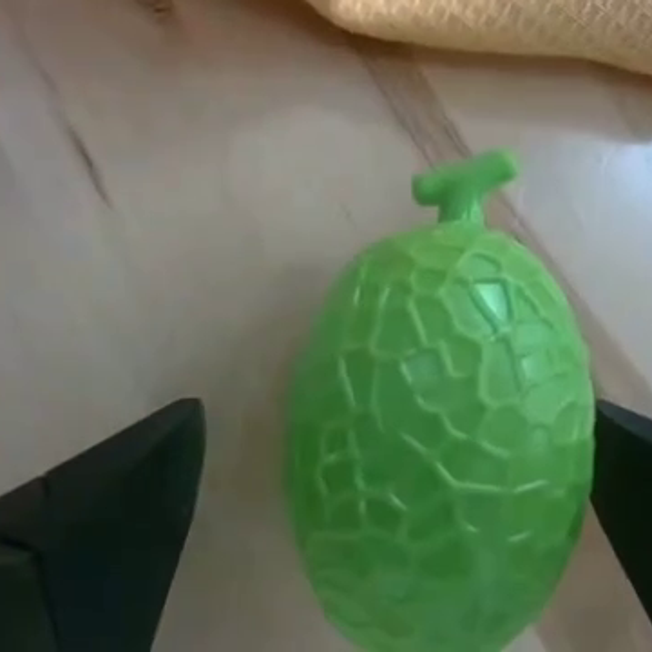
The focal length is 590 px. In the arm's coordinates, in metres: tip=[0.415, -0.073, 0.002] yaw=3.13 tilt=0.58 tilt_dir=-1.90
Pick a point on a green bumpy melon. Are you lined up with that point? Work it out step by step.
Green bumpy melon: pixel (442, 426)
Where the gripper would land: (407, 424)
Offset right in the picture ≈ -0.003 m
Offset up in the picture ≈ 0.000 m
Picture right, in the arm's axes = (cos(yaw), sin(yaw)) = (cos(3.13), sin(3.13)) = (-1.000, 0.012)
Picture up, in the arm's axes = (-sin(yaw), cos(yaw)) = (-0.012, -1.000)
Move = offset right × picture right + offset up × picture up = -0.003 × (-1.000, 0.012) + 0.000 × (-0.012, -1.000) = (0.003, 0.000) m
Target = tip + move = (0.415, -0.073) + (0.003, 0.000) = (0.418, -0.073) m
Distance to move = √(0.003² + 0.000²) = 0.003 m
Lined up (within 0.02 m)? 0.003 < 0.02, so yes
